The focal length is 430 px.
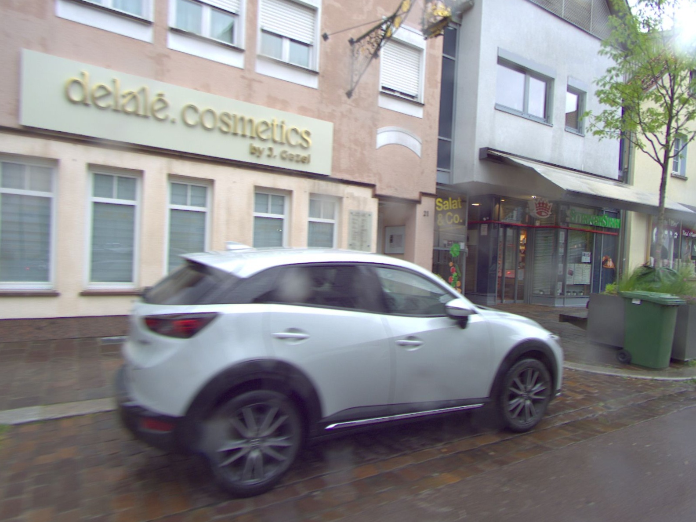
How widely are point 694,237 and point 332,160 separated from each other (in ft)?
52.6

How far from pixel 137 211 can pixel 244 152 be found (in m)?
2.04

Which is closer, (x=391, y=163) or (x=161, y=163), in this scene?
(x=161, y=163)

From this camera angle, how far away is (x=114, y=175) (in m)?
6.79

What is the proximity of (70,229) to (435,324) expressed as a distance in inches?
222

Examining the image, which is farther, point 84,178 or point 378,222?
point 378,222

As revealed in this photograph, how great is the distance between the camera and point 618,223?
1426 cm

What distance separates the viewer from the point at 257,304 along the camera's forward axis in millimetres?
2755

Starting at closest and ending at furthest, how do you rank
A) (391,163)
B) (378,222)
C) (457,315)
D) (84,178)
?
(457,315) → (84,178) → (391,163) → (378,222)

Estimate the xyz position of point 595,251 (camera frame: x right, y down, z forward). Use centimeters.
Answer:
(806, -29, 1431)

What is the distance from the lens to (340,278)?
313 centimetres

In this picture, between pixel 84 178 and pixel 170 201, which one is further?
pixel 170 201

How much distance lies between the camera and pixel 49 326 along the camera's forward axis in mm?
6192

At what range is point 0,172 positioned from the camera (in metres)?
5.99

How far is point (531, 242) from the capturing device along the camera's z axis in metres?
13.0

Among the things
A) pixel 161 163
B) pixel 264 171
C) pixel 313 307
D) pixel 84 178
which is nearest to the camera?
pixel 313 307

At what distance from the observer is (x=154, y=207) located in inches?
272

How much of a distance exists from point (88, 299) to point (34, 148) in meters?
2.18

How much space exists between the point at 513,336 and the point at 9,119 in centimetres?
688

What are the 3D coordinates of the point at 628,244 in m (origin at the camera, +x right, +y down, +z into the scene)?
(9.07, -0.53, 14.18)

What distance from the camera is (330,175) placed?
8670mm

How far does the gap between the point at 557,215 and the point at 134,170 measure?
11.3 m

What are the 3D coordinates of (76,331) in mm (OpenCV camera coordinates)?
(-4052, 1013, 6348)
